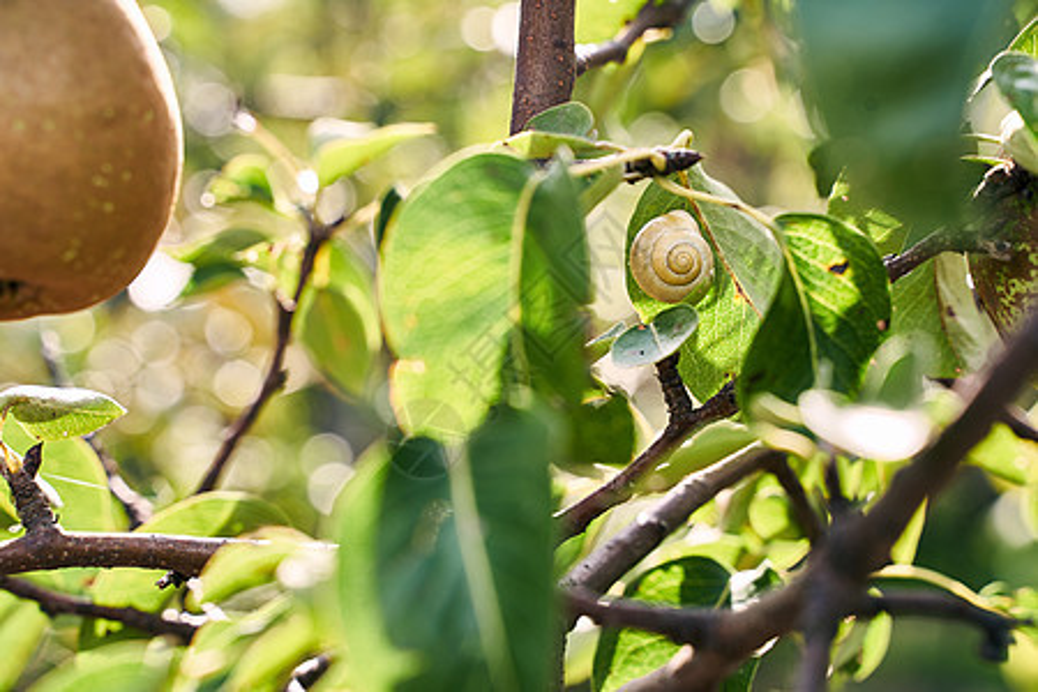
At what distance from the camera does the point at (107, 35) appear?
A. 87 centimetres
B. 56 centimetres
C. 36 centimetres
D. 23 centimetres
C

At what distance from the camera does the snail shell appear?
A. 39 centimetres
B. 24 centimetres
A

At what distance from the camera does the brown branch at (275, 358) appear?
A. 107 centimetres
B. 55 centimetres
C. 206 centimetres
B

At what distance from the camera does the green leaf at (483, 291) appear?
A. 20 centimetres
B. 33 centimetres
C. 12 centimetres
B

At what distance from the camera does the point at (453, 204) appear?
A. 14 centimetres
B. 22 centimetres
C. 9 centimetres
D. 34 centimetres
D

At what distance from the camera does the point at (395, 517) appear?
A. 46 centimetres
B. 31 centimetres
B

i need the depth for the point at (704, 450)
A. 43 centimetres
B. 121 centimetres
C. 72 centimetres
A

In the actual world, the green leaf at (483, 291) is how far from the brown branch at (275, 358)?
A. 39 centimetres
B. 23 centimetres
B

